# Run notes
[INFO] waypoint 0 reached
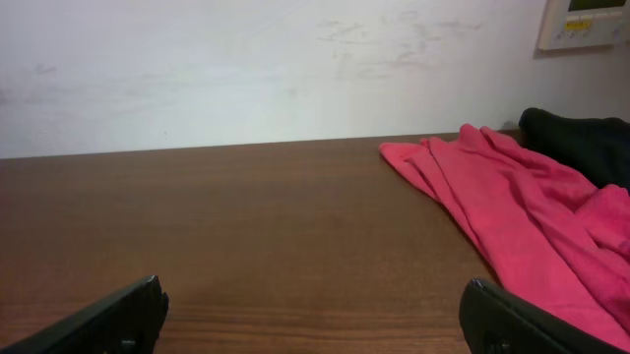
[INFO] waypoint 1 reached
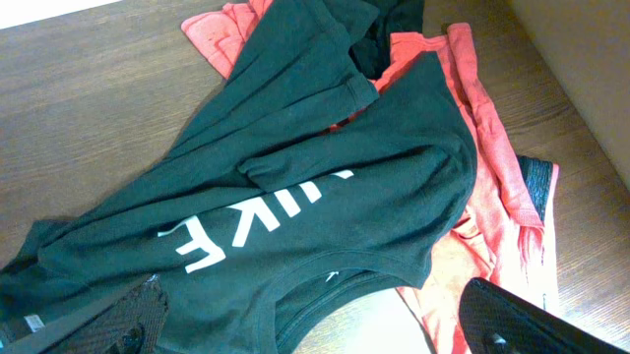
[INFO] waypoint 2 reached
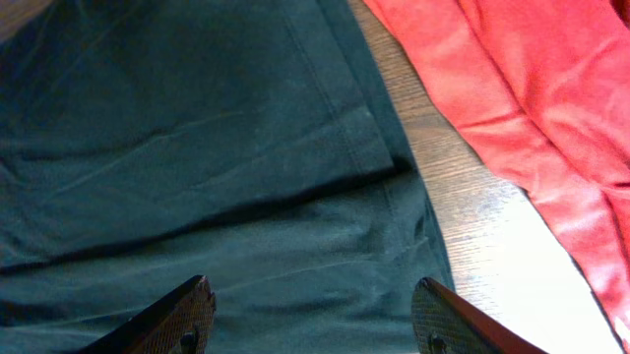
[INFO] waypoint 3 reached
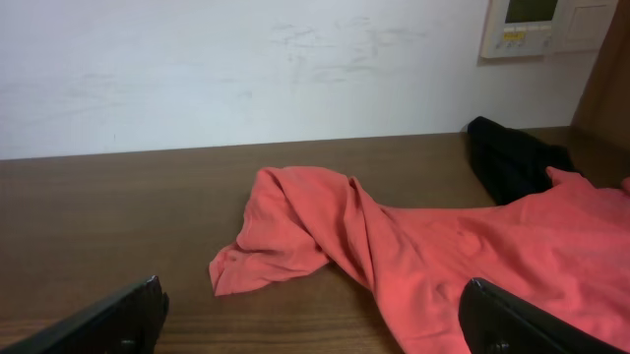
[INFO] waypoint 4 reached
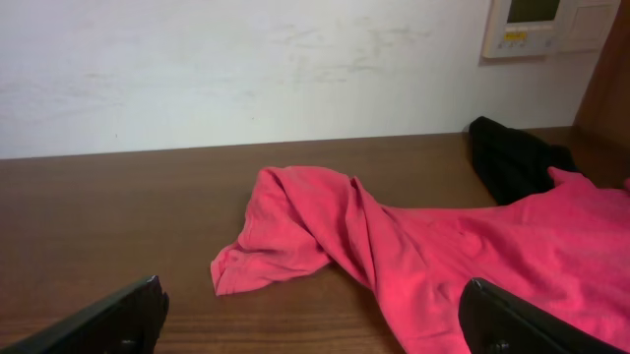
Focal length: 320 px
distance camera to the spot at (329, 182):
373 millimetres.
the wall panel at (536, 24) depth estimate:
531 millimetres.
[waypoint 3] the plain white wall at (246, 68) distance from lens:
559 millimetres.
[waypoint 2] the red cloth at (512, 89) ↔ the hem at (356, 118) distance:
88 millimetres.
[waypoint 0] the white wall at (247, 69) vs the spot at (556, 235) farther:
The white wall at (247, 69).
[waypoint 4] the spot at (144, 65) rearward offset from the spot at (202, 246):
177 millimetres.
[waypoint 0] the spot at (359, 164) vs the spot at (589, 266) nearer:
The spot at (589, 266).
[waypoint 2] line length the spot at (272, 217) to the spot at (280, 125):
70 millimetres.
